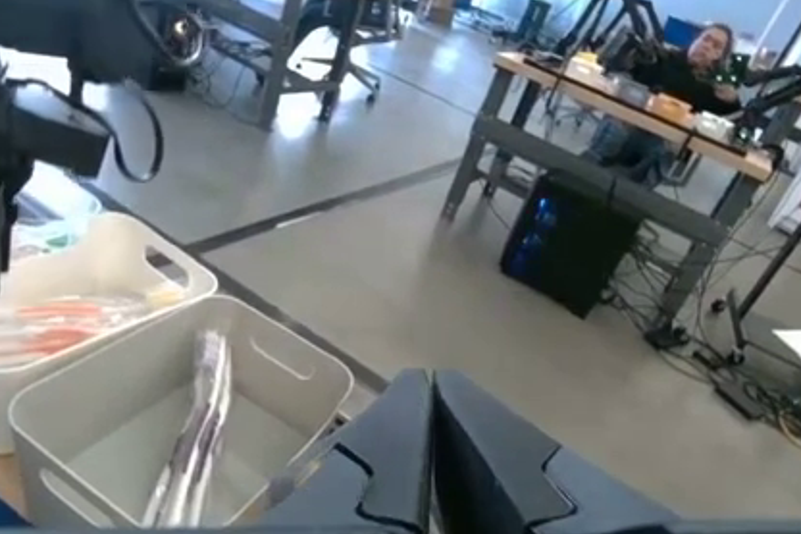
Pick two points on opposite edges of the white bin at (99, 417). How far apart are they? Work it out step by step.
Actual span ≈ 21.3 cm
Edge pixels: (27, 500), (328, 356)
Span in pixels = √((328 - 27)² + (500 - 356)²) = 334 px
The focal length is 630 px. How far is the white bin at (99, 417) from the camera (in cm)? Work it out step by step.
Depth = focal length · actual span / span in pixels = 630 · 21.3 / 334 = 40.2 cm
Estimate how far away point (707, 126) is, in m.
2.55
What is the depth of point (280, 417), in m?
0.51
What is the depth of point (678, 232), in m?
2.67
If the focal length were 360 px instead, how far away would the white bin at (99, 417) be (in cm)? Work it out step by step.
Depth = focal length · actual span / span in pixels = 360 · 21.3 / 334 = 23.0 cm
